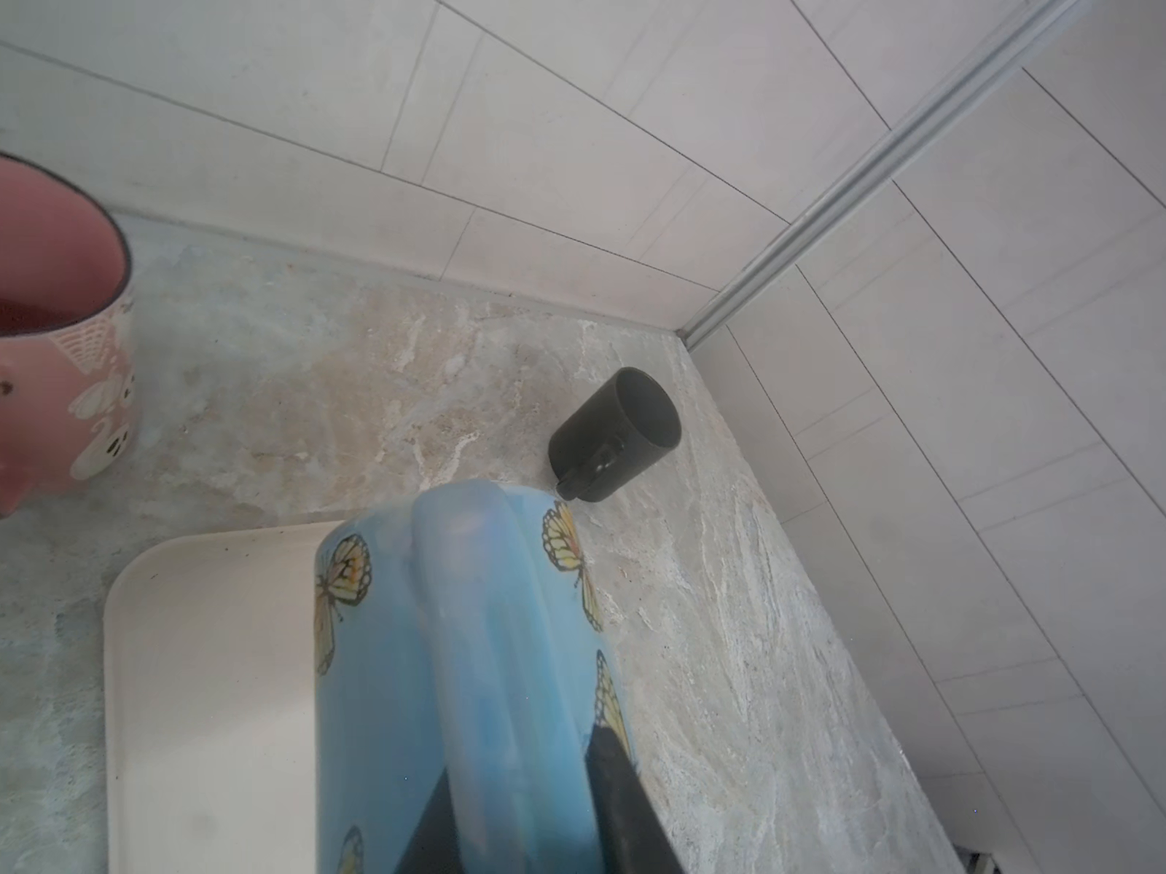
Assuming the teal handle stays put, should the black mug be carried down or up in the picture to reach it?
Answer:
Down.
Is the black mug too wide to fit between the fingers when they open to 0.1 metres? (yes/no)
Answer:
No.
If the black mug were pushed to the teal handle, would it move closer to the viewer or farther from the viewer?
Answer:
Closer.
